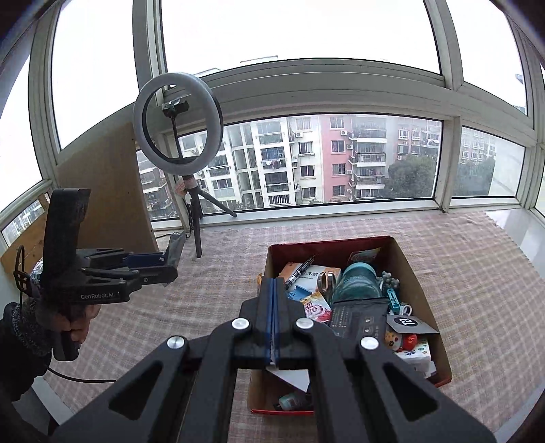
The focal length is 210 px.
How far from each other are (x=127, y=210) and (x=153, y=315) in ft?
1.14

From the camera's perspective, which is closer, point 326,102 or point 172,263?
point 172,263

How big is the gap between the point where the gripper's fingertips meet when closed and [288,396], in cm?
21.1

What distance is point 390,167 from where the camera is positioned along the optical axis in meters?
0.56

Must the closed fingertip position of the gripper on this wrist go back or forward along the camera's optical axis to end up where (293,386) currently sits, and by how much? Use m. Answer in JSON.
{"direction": "forward", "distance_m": 0.073}

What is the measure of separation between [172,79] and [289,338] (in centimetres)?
46.0

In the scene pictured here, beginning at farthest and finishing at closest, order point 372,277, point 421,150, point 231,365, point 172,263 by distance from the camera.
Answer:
point 421,150 > point 372,277 > point 172,263 > point 231,365

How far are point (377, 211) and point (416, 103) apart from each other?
355 millimetres

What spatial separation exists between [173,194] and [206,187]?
11.4 cm

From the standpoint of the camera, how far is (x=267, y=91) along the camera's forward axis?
0.42m

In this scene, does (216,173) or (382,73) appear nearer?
(382,73)

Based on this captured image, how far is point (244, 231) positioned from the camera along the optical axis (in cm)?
62.6

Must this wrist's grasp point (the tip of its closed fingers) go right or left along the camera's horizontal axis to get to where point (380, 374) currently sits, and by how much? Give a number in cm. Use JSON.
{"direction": "right", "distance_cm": 3.4}

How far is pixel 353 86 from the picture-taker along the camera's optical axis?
1.276ft

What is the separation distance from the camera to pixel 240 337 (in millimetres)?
73

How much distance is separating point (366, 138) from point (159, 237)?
74.8 centimetres

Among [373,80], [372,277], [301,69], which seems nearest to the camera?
[372,277]

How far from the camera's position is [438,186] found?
55.1 centimetres

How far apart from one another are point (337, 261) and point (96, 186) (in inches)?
30.38

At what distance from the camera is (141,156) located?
0.59 m

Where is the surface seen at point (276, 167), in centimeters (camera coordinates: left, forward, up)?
(-0.9, 60.3, 17.7)

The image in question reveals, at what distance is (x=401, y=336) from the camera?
0.656 feet

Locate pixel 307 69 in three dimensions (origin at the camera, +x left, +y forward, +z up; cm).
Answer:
(-8.7, 41.7, 40.2)

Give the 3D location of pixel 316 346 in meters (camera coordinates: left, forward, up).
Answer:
(-0.015, 0.065, -0.042)

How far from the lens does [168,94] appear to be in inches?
18.21

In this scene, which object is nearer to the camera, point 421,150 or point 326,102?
point 326,102

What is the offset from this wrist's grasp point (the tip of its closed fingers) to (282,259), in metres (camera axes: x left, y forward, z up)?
(-0.017, 0.287, -0.029)
